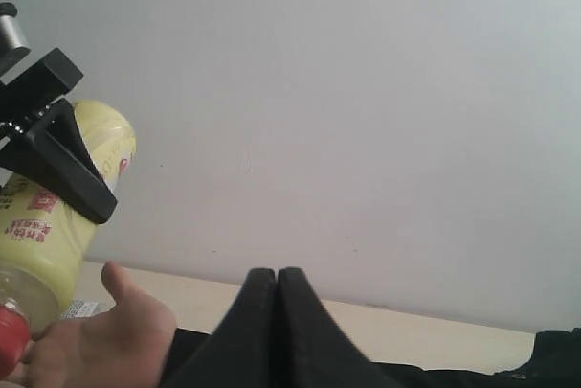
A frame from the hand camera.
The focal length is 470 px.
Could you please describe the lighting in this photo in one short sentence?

The lighting is rather dim and soft, leaving the pale wall looking grey.

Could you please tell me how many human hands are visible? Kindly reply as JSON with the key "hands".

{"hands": 1}

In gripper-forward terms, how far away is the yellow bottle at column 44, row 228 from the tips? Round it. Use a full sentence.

The fingertips would draw level with the yellow bottle at column 44, row 228 after a forward move of 0.12 meters.

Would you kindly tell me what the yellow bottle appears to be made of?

It appears to be plastic.

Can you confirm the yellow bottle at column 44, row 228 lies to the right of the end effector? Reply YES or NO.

NO

